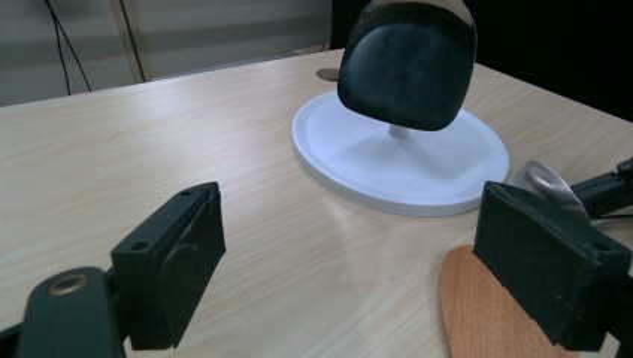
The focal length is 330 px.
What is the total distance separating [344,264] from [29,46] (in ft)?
4.454

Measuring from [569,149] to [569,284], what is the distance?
1.160 ft

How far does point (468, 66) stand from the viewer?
0.219 metres

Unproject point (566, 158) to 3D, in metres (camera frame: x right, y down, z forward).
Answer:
(0.253, -0.021, 0.326)

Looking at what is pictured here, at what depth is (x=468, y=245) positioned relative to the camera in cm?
21.8

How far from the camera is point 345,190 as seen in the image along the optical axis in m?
0.255

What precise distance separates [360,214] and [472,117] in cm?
19.8

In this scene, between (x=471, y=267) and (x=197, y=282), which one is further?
(x=471, y=267)

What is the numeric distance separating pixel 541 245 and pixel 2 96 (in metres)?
1.511

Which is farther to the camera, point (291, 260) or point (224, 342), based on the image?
point (291, 260)

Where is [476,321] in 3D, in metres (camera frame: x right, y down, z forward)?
(0.088, 0.078, 0.177)

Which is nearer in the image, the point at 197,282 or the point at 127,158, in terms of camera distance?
the point at 197,282

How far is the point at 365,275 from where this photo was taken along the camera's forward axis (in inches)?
8.09

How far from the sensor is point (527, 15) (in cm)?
97.6

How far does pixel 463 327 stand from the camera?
17.4 centimetres

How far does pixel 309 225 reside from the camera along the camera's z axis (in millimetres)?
234

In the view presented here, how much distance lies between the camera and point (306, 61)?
48.4 centimetres

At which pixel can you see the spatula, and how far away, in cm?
[494, 313], 18.1 cm
